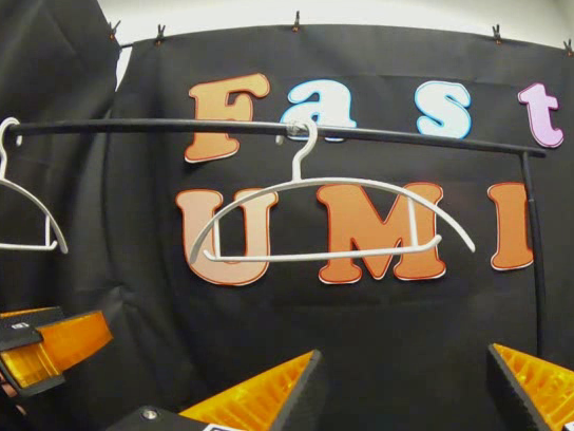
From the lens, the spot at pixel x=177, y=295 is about 0.996 m away.
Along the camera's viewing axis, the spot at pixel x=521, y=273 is 0.831 m out.
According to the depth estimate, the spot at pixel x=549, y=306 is 0.815 m from the camera.
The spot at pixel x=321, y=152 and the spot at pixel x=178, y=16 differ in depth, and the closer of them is the spot at pixel x=321, y=152.
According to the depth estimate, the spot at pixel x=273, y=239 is 0.966 m from the camera.
